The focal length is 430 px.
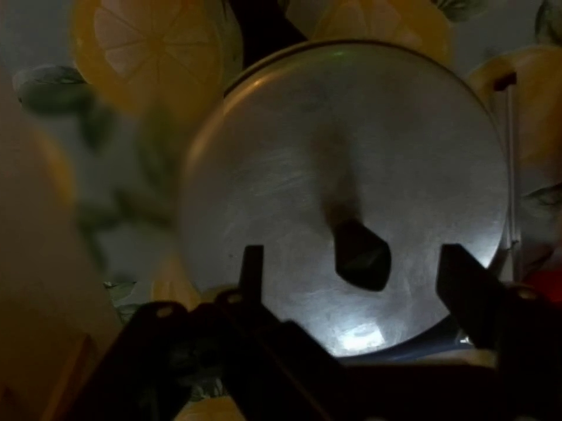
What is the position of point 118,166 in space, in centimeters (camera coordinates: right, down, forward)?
(-9.4, -2.5, 24.7)

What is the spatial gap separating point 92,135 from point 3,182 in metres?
0.925

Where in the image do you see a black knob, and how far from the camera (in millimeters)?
[363, 256], 164 millimeters

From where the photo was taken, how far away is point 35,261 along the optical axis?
1075 mm

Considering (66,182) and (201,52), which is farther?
(66,182)

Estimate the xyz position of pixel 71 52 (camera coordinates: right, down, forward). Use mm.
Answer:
(-108, -82, 221)

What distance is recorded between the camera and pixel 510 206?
0.265 m

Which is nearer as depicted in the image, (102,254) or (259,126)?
(259,126)

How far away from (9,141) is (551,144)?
3.417 feet

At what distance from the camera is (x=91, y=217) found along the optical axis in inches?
10.16

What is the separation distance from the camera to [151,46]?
222 mm

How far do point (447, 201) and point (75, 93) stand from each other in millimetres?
197

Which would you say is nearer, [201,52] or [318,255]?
[318,255]

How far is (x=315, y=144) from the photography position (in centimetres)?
17.7

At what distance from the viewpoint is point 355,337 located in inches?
8.78

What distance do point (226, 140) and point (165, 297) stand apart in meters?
0.150

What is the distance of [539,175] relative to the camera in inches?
10.48

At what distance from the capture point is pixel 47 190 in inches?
39.55
